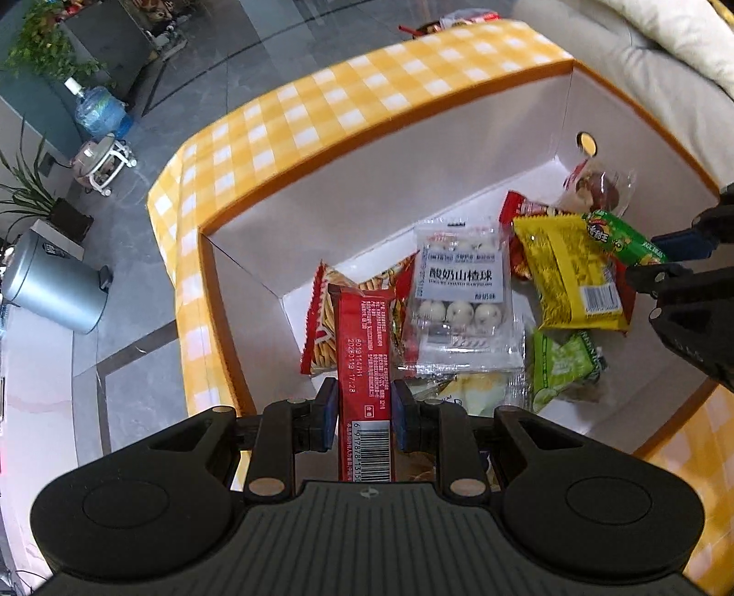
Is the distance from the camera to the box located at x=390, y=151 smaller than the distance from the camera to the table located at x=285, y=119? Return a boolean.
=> true
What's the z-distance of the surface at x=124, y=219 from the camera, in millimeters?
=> 1110 mm
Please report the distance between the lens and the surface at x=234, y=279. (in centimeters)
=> 20.8 cm
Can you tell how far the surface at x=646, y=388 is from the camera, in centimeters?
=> 17.9 cm
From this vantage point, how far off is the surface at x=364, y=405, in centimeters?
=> 14.5 cm
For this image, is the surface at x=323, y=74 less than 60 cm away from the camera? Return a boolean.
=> true
